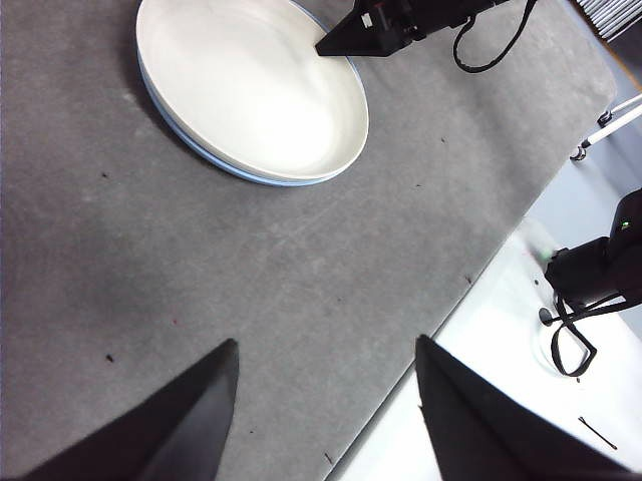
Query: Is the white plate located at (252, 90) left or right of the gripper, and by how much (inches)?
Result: left: 2.6 in
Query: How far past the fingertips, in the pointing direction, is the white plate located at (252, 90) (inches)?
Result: 12.2 in
